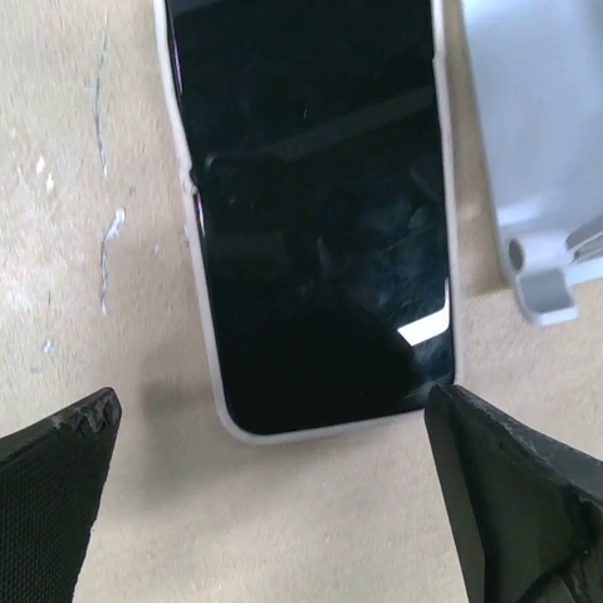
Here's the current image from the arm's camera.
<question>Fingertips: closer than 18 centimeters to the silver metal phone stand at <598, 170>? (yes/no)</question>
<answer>Yes.</answer>
